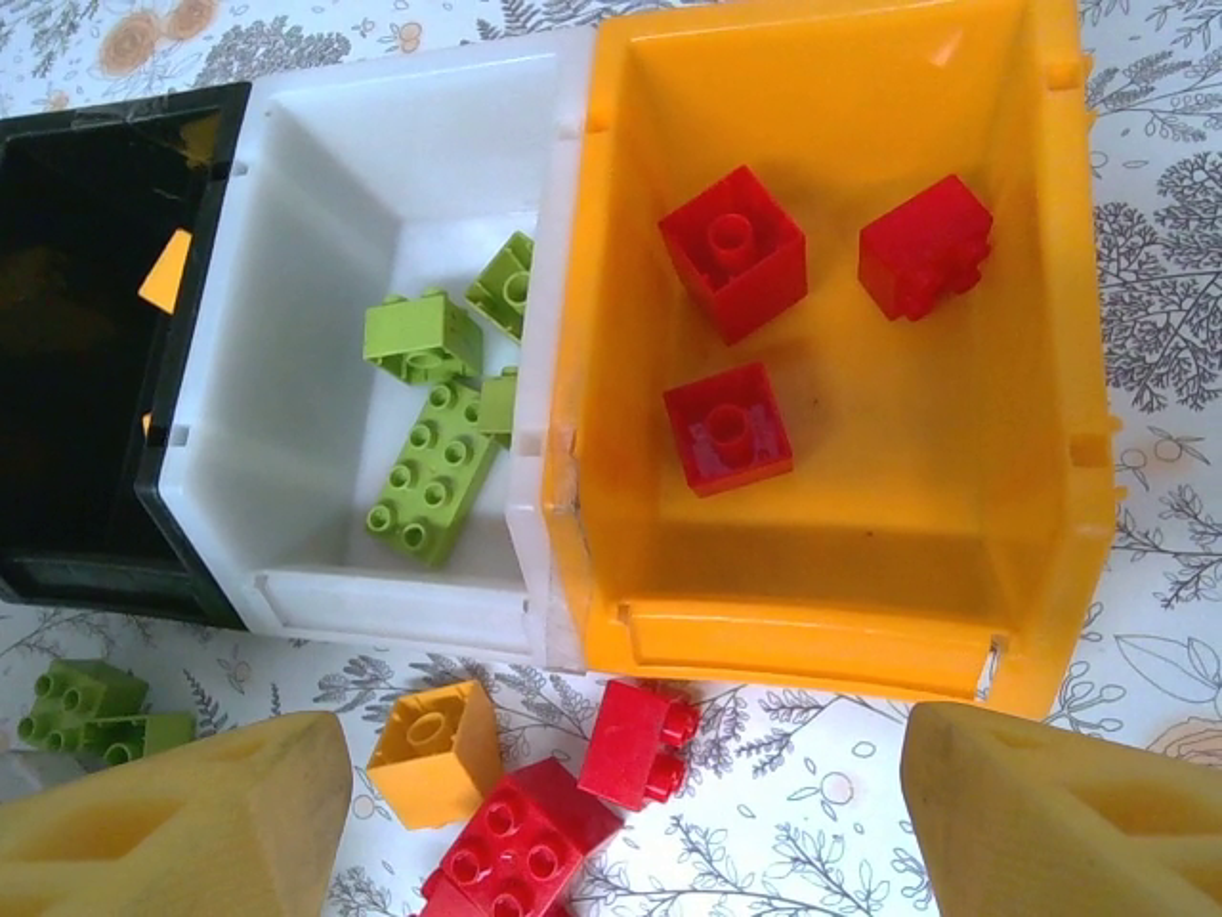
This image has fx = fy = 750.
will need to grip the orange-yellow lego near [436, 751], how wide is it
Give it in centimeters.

4.2 cm

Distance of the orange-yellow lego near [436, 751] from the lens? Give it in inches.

9.2 in

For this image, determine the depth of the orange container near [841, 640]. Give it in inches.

7.4 in

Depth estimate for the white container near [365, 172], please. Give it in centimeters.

27.3 cm

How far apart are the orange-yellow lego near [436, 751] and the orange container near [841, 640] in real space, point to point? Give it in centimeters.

13.0 cm

